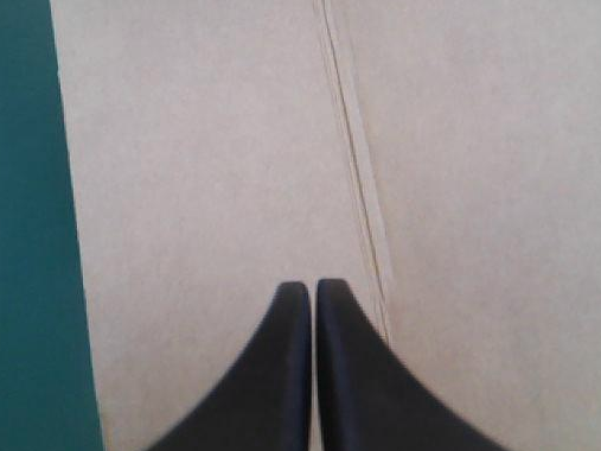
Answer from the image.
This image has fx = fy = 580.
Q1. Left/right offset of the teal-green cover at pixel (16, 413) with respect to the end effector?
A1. Left by 0.116 m.

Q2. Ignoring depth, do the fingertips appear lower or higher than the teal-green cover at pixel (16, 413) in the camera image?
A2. Higher.

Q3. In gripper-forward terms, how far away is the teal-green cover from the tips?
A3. 0.085 m.

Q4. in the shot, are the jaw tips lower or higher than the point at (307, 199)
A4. Lower.

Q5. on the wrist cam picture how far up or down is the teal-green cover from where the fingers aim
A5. Down by 0.101 m.

